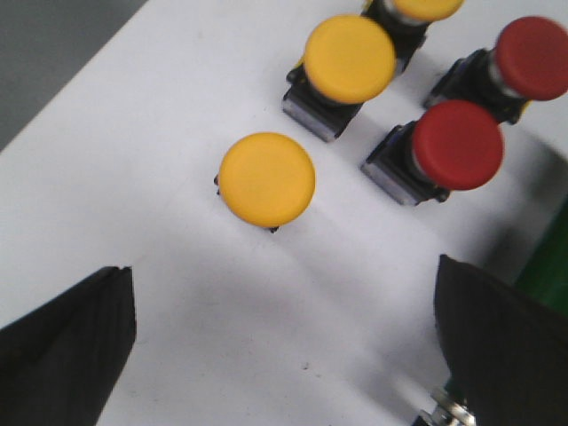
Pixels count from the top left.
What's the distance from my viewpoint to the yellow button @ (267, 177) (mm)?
173 millimeters
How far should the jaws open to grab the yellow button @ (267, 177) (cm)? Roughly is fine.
4 centimeters
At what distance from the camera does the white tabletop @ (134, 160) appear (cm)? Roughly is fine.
24 centimeters
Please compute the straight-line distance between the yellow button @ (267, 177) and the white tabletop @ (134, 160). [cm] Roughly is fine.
10 centimeters
